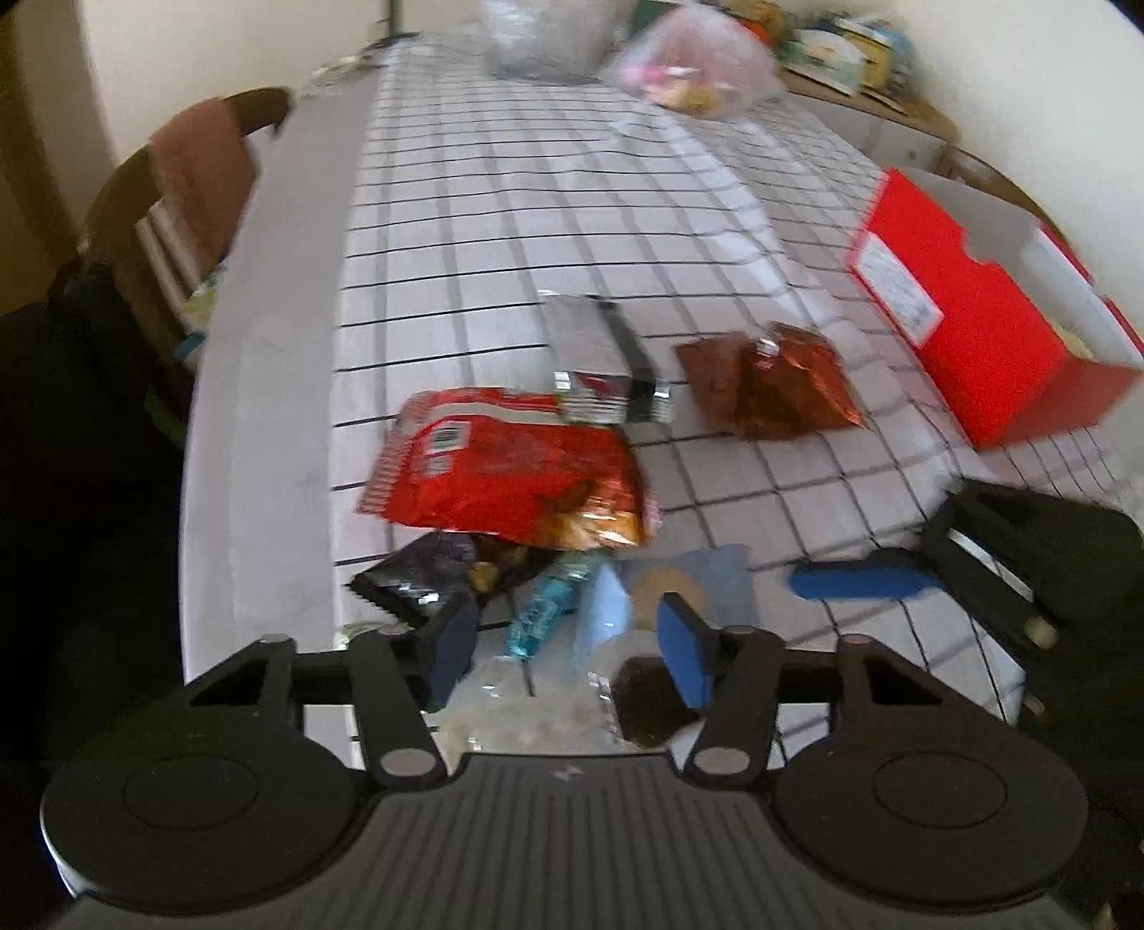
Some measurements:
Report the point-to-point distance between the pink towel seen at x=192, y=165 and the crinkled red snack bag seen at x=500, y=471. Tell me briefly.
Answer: 0.709 metres or so.
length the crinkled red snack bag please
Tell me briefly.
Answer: It measures roughly 0.104 metres.
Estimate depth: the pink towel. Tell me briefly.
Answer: I'd say 0.496 metres.
